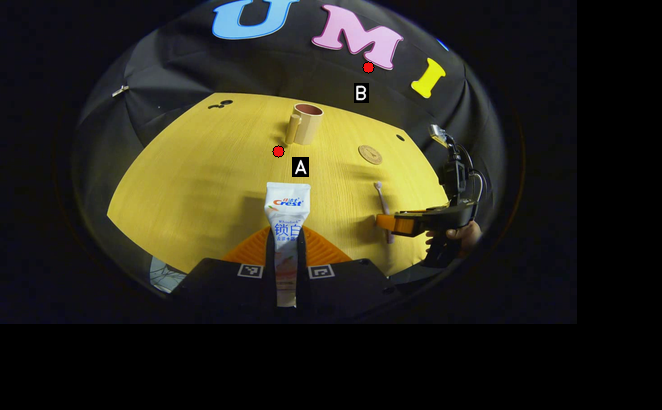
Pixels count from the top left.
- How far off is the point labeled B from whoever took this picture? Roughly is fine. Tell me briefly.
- 374 mm, roughly.
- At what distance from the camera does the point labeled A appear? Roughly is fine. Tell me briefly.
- The camera is 351 mm from the point labeled A.
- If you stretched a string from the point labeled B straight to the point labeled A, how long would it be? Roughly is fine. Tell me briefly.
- 529 mm or so.
